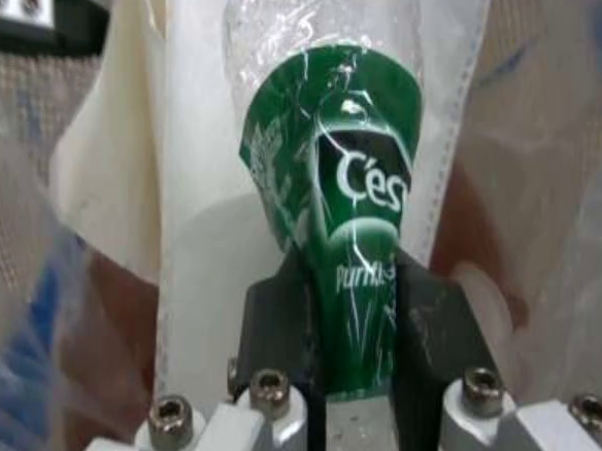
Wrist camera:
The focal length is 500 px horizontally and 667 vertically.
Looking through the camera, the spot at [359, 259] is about 0.102 metres away.
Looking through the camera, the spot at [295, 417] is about 0.079 metres away.
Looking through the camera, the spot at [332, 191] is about 0.104 metres away.
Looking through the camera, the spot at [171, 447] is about 0.080 metres away.
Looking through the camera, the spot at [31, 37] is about 0.192 metres away.
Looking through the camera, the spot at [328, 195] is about 0.104 metres away.
